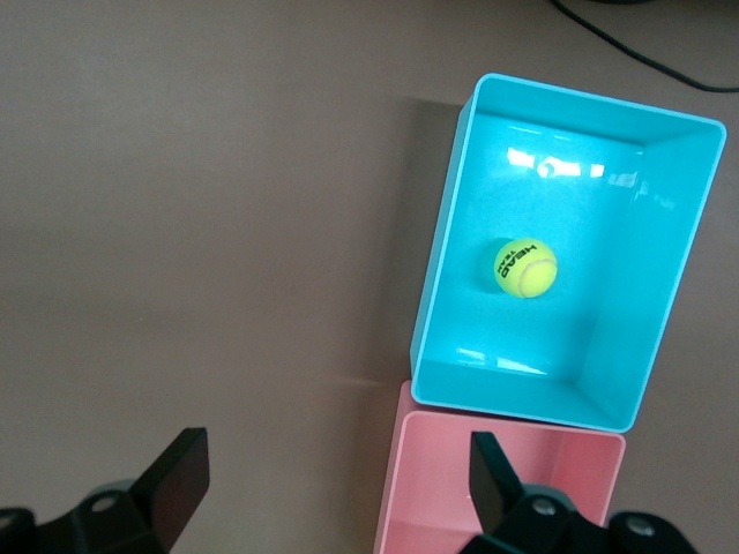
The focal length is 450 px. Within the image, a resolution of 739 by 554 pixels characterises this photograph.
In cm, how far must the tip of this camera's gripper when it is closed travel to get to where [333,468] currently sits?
44.5

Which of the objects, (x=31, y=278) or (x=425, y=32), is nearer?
(x=425, y=32)

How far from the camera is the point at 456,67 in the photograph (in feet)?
1.588

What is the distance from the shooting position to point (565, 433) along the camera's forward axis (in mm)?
573

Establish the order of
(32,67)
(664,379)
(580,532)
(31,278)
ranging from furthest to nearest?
(664,379) → (31,278) → (32,67) → (580,532)

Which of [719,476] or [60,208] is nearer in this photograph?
[60,208]

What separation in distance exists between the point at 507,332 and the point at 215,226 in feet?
1.207

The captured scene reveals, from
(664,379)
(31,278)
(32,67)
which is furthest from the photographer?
(664,379)

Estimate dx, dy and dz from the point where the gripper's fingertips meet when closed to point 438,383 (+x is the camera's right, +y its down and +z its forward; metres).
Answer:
(0.083, 0.056, 0.327)

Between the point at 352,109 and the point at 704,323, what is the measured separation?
0.503 m

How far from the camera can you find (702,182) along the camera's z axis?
0.424 m

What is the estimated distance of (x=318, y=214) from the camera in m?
0.508

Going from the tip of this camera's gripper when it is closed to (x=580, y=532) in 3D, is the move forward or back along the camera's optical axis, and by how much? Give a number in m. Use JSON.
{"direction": "back", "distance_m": 0.063}

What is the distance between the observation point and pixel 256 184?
19.65 inches

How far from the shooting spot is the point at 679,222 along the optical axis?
44.4 cm

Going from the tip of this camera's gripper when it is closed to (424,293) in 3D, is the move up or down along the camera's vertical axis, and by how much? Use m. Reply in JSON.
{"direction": "up", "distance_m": 0.043}

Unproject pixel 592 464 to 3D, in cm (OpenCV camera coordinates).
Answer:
(25.7, 21.6, 51.5)

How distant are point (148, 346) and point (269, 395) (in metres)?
0.155

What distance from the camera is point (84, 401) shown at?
1.769 feet

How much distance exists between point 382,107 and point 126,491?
0.454 meters

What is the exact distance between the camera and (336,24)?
471 mm

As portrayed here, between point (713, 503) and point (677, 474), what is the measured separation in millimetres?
71

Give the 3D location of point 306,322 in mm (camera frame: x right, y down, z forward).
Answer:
(-78, 52, 531)

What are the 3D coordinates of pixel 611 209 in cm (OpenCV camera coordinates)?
(28.1, -8.2, 52.1)

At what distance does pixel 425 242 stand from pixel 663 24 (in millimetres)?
351

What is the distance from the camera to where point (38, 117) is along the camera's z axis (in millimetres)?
477

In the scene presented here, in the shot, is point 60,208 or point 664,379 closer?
point 60,208
